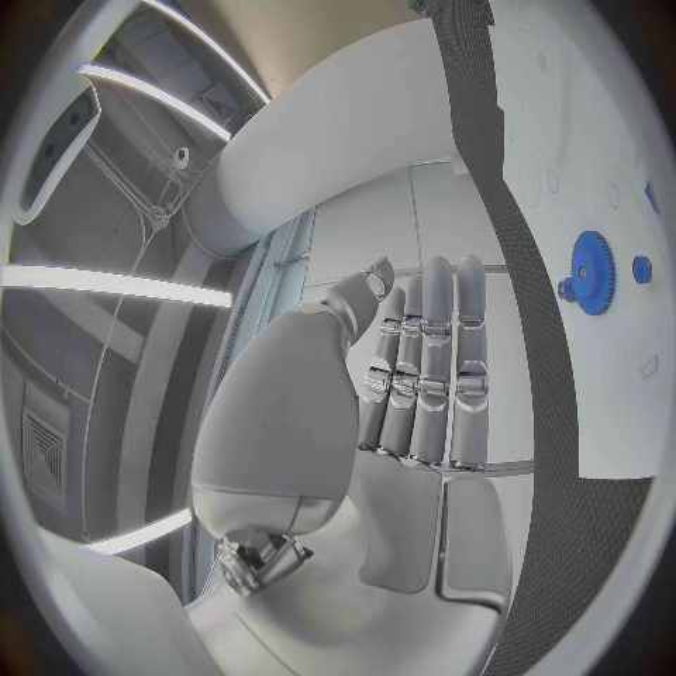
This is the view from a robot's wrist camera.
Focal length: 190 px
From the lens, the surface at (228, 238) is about 179 cm away.
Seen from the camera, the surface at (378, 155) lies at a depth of 106 cm.
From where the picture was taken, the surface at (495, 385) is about 74 cm away.
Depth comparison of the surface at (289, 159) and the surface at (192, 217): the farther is the surface at (192, 217).
